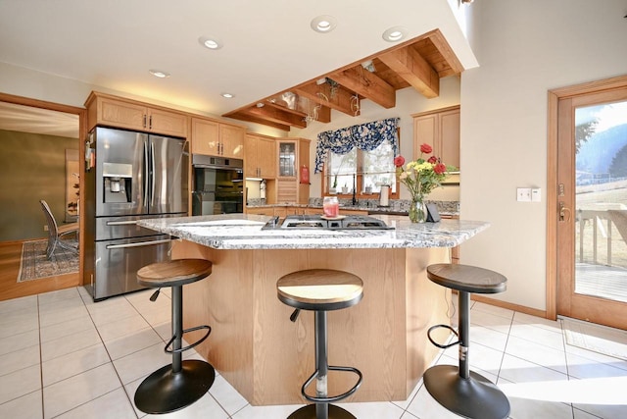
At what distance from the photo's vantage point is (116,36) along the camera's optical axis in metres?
2.20

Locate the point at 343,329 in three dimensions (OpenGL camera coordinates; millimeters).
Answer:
(162, -648, -1419)

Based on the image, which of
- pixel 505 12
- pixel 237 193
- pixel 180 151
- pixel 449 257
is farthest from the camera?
pixel 237 193

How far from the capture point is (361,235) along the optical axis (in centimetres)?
121

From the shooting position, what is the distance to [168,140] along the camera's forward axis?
330cm

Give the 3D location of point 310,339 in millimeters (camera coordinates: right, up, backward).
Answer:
(-18, -696, -1408)

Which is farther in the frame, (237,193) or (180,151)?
(237,193)

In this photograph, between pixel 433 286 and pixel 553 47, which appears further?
pixel 553 47

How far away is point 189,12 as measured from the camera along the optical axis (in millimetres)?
1889

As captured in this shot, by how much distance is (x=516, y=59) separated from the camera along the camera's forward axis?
254 cm

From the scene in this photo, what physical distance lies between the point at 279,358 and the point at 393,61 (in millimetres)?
2794

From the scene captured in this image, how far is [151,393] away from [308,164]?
4.37m

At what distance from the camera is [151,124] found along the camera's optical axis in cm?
319

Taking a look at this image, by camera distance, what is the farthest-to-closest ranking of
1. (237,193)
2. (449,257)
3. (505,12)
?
(237,193) → (505,12) → (449,257)

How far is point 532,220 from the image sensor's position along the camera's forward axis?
8.16ft

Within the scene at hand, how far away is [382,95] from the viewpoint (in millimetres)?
3801

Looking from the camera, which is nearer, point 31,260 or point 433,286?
point 433,286

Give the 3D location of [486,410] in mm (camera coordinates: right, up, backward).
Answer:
(873, -1015, -1322)

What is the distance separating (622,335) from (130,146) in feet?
16.2

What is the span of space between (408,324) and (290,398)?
0.75 metres

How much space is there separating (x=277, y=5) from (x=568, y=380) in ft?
9.93

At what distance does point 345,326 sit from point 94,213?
2.98 metres

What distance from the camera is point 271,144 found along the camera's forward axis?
5.01 m
